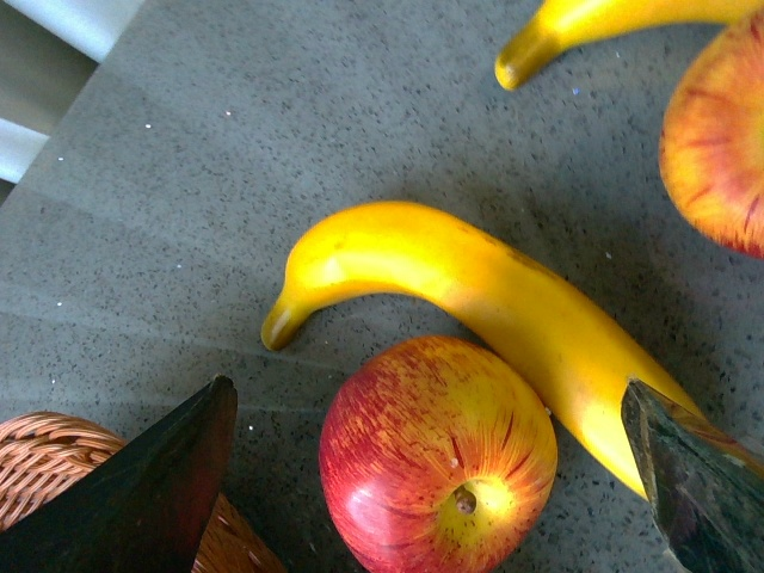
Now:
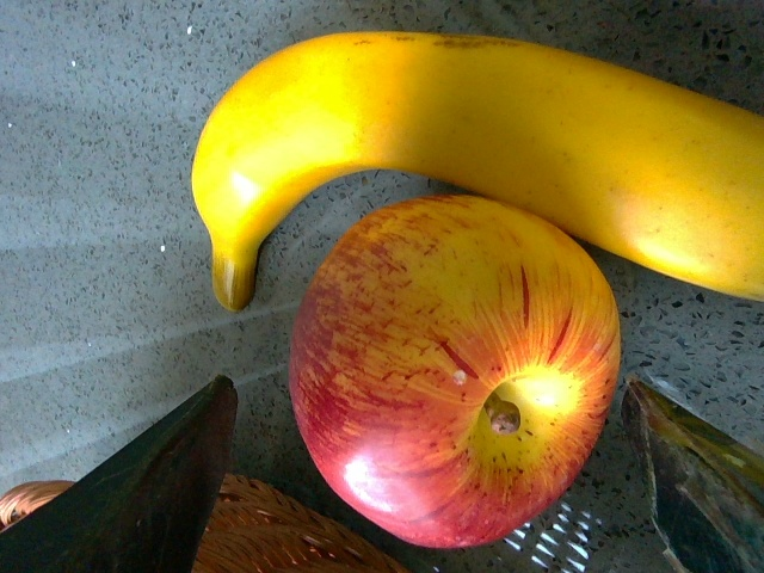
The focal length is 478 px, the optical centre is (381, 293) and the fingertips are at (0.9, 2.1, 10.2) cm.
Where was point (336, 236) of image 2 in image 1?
[375, 331]
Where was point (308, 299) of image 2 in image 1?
[368, 374]
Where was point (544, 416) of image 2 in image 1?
[487, 515]
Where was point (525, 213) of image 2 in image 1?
[523, 379]
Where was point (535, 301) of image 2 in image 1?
[513, 436]
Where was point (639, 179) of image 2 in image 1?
[597, 390]
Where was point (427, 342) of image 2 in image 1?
[444, 434]
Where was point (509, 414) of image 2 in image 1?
[470, 501]
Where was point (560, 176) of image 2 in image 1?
[551, 367]
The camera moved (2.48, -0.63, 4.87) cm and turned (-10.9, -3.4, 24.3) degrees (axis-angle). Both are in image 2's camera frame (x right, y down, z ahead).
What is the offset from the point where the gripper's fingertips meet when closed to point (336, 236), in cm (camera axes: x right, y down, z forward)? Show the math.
Match in image 1: (375, 331)
Lens distortion: small
With the camera's turn undone = (375, 331) rotated by (10.9, 3.4, -24.3) degrees = (400, 236)
Shift in x = 400 − 336 = 64 px
Pixels from centre = 400 − 381 = 19 px
Depth = (focal length × move right − pixels from centre × move ahead) ÷ shift = (478 × 2.48 − 19 × 4.87) ÷ 64 = (1185.44 − 92.53) ÷ 64 = 1092.91 ÷ 64 = 17.1 cm
Right of the camera = (x − centre x) × depth ÷ focal length = (336 − 381) × 17.1 ÷ 478 = -1.6 cm
Down from the camera = (y − centre y) × depth ÷ focal length = (236 − 293) × 17.1 ÷ 478 = -2.0 cm
From the fingertips = (right, down, depth) − fingertips = (-1.6, -2.0, 17.1) − (0.9, 2.1, 10.2) = (-2.5, -4.1, 6.9) cm
Between the fingers? no
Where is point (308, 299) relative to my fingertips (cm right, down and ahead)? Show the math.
Match in image 1: (368, 374)
Lens distortion: small
With the camera's turn undone = (368, 374) rotated by (10.9, 3.4, -24.3) degrees = (411, 277)
Shift in x = 411 − 308 = 103 px
Pixels from centre = 411 − 381 = 30 px
Depth = (focal length × move right − pixels from centre × move ahead) ÷ shift = (478 × 2.48 − 30 × 4.87) ÷ 103 = (1185.44 − 146.1) ÷ 103 = 1039.34 ÷ 103 = 10.1 cm
Right of the camera = (x − centre x) × depth ÷ focal length = (308 − 381) × 10.1 ÷ 478 = -1.5 cm
Down from the camera = (y − centre y) × depth ÷ focal length = (299 − 293) × 10.1 ÷ 478 = 0.1 cm
From the fingertips = (right, down, depth) − fingertips = (-1.5, 0.1, 10.1) − (0.9, 2.1, 10.2) = (-2.4, -2.0, -0.1) cm
Between the fingers? maybe
